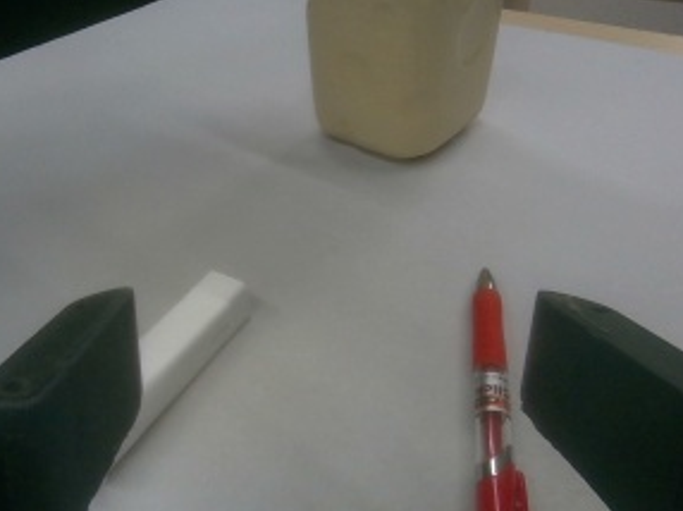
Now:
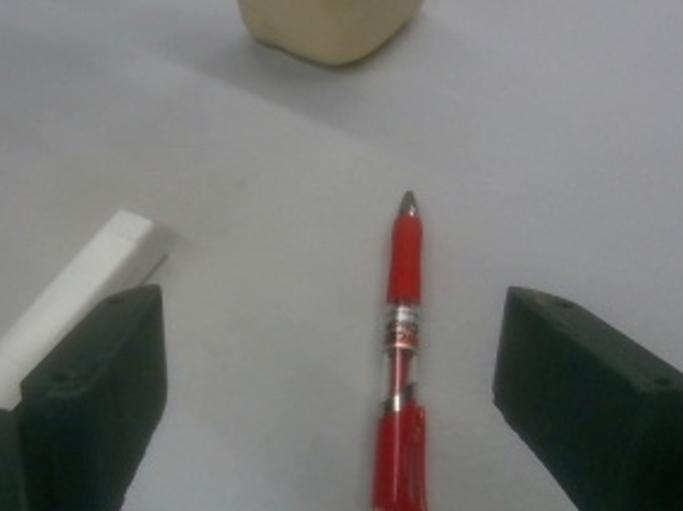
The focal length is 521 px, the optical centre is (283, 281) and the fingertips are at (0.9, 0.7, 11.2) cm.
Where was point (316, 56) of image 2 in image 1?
[386, 149]
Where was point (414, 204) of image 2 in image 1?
[491, 278]
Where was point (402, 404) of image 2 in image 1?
[499, 468]
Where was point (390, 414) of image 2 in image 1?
[488, 477]
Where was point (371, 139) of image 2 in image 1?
[441, 222]
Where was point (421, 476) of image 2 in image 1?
out of view
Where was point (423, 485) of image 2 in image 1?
out of view
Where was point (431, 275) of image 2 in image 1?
[513, 346]
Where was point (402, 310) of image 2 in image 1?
[491, 374]
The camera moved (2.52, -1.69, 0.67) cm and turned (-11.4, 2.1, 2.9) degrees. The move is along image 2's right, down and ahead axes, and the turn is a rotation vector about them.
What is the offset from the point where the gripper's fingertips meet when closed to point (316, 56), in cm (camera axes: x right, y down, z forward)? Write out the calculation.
Match in image 1: (386, 149)
Lens distortion: small
With the camera's turn undone = (386, 149) rotated by (11.4, -2.1, -2.9) degrees = (363, 27)
Parallax in x = 363 - 316 = 47 px
Pixels from centre = 363 - 283 = 80 px
Depth = (focal length * move right - pixels from centre * move ahead) / parallax = (521 * 2.52 - 80 * 0.67) / 47 = (1312.92 - 53.6) / 47 = 1259.32 / 47 = 26.8 cm
Right of the camera = (x - centre x) * depth / focal length = (316 - 283) * 26.8 / 521 = 1.7 cm
Down from the camera = (y - centre y) * depth / focal length = (56 - 281) * 26.8 / 521 = -11.6 cm
From the fingertips = (right, down, depth) - fingertips = (1.7, -11.6, 26.8) - (0.9, 0.7, 11.2) = (0.8, -12.3, 15.6) cm
Would the fingertips close on that exact spot? no
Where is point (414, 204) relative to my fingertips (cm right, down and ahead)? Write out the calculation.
Match in image 1: (491, 278)
Lens distortion: small
With the camera's turn undone = (491, 278) rotated by (11.4, -2.1, -2.9) degrees = (471, 163)
Parallax in x = 471 - 414 = 57 px
Pixels from centre = 471 - 283 = 188 px
Depth = (focal length * move right - pixels from centre * move ahead) / parallax = (521 * 2.52 - 188 * 0.67) / 57 = (1312.92 - 125.96) / 57 = 1186.96 / 57 = 20.8 cm
Right of the camera = (x - centre x) * depth / focal length = (414 - 283) * 20.8 / 521 = 5.2 cm
Down from the camera = (y - centre y) * depth / focal length = (204 - 281) * 20.8 / 521 = -3.1 cm
From the fingertips = (right, down, depth) - fingertips = (5.2, -3.1, 20.8) - (0.9, 0.7, 11.2) = (4.3, -3.8, 9.6) cm
Would the fingertips close on that exact spot? no
